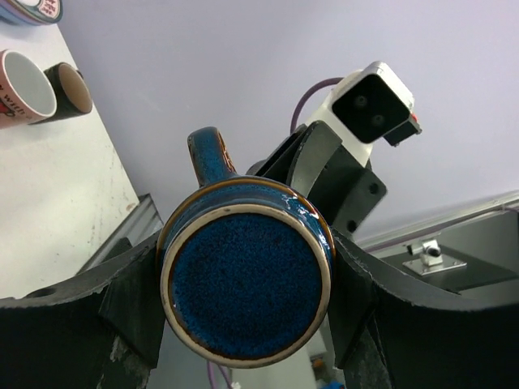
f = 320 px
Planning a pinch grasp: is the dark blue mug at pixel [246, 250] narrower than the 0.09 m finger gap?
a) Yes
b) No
a)
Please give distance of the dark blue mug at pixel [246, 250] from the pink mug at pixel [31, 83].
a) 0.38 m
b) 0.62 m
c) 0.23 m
a)
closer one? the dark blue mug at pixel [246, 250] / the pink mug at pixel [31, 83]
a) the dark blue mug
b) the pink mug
a)
